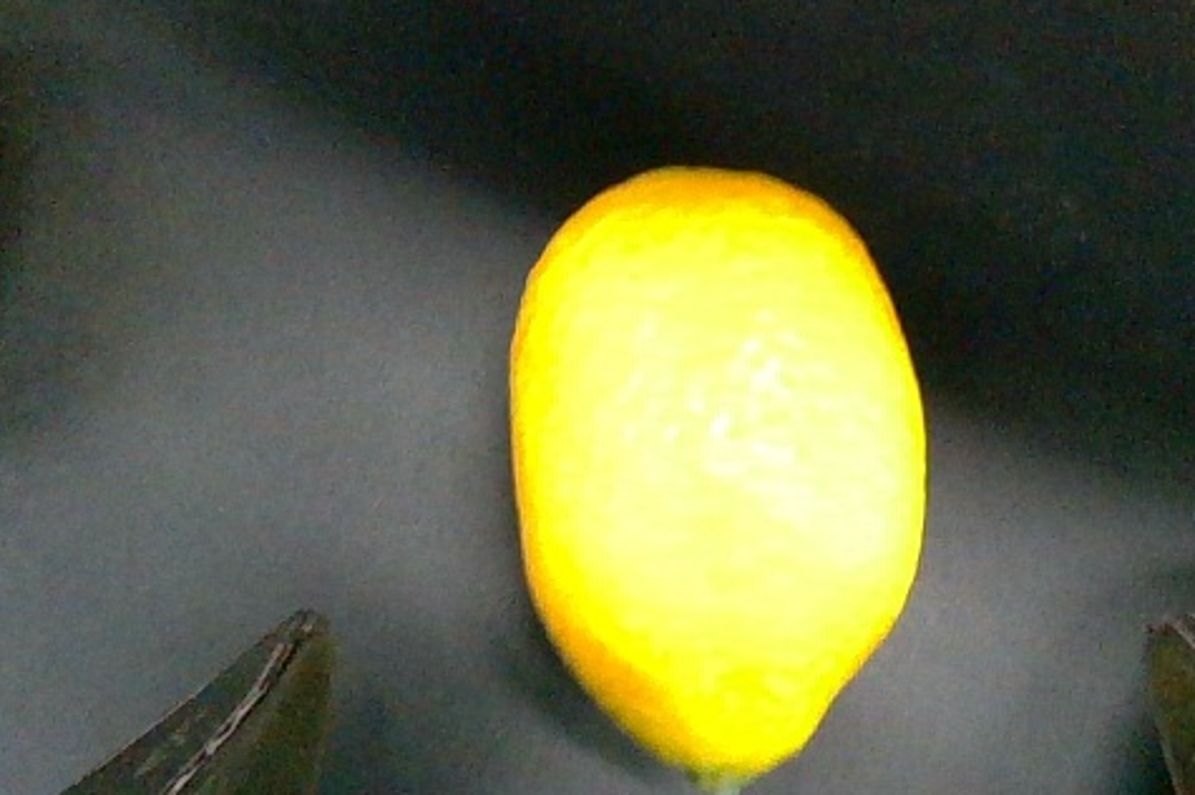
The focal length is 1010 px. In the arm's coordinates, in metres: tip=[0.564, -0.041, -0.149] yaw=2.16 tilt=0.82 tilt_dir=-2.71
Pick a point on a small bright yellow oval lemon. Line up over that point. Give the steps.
Small bright yellow oval lemon: pixel (718, 474)
Where the gripper would land: (680, 660)
Error right in the picture ~ 0.003 m
Error up in the picture ~ 0.022 m
Picture right, in the arm's axes = (cos(yaw), sin(yaw)) = (cos(2.16), sin(2.16)) = (-0.556, 0.831)
Picture up, in the arm's axes = (-sin(yaw), cos(yaw)) = (-0.831, -0.556)
Move = error right * picture right + error up * picture up = 0.003 * (-0.556, 0.831) + 0.022 * (-0.831, -0.556) = (-0.020, -0.010) m
Goal = tip + move = (0.564, -0.041) + (-0.020, -0.010) = (0.544, -0.051) m
Distance to move = sqrt((-0.020)**2 + (-0.010)**2) = 0.022 m
Lined up to begin with (within 0.02 m)? 0.022 >= 0.02, so no
